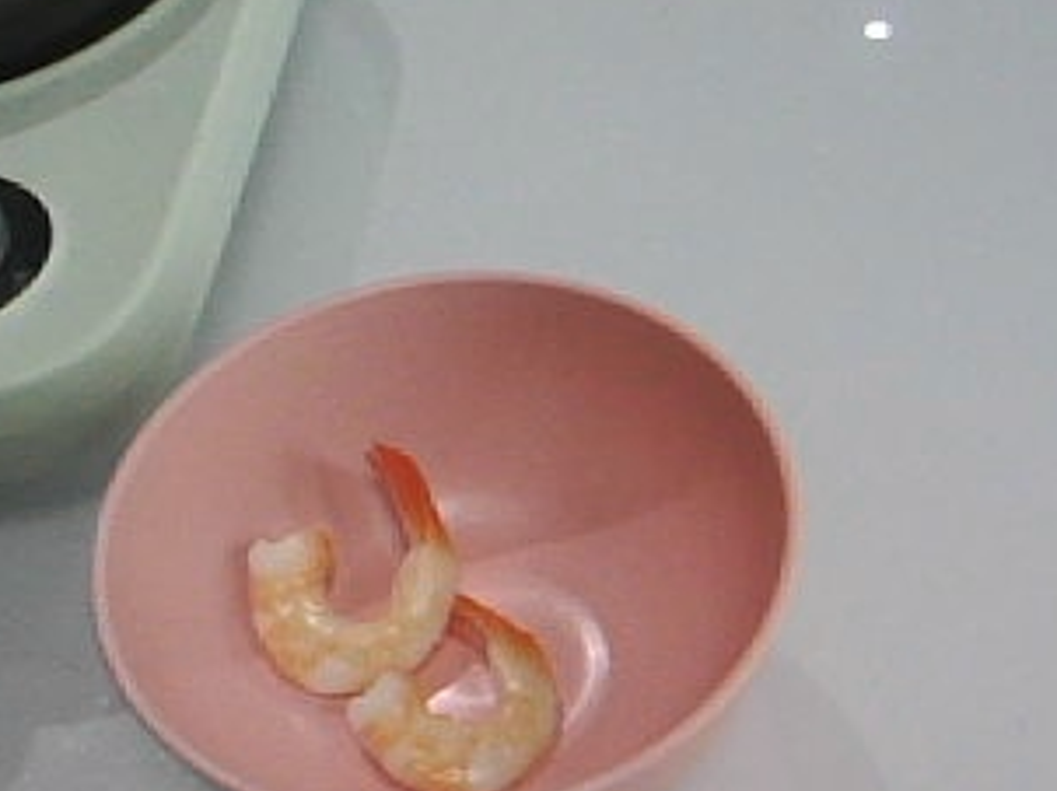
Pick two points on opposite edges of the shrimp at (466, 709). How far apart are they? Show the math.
Real size ≈ 4.4 cm
Opposite edges: (394, 780), (537, 641)
Apparent size = √((537 - 394)² + (780 - 641)²) = 199 px
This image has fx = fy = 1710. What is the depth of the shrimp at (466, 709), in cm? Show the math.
Depth = focal length · real size / apparent size = 1710 · 4.4 / 199 = 37.8 cm
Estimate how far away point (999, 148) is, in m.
0.480
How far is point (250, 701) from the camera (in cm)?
35.1
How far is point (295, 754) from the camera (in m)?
0.351
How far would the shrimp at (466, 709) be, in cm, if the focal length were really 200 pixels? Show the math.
Depth = focal length · real size / apparent size = 200 · 4.4 / 199 = 4.4 cm
